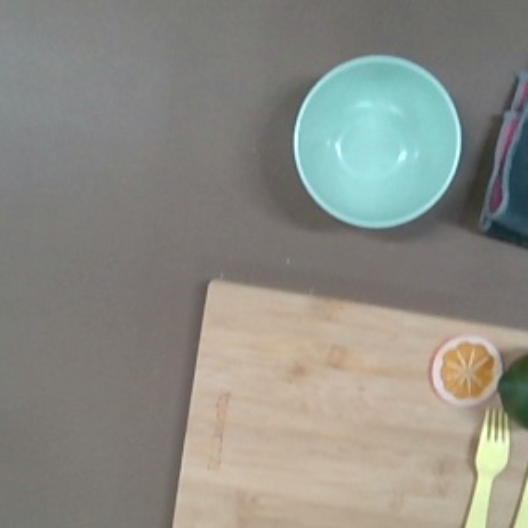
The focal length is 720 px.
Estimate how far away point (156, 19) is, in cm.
55.7
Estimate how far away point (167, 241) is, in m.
0.580
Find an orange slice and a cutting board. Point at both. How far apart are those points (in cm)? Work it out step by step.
Orange slice: at (465, 365), depth ≈ 57.1 cm
Cutting board: at (325, 471), depth ≈ 59.0 cm
Offset across the image ≈ 14.2 cm
Depth offset = 59.0 - 57.1 = 1.9 cm
Distance = √(offset across the image² + depth offset²) = √(14.2² + 1.9²) = 14.3 cm
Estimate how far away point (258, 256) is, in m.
0.581
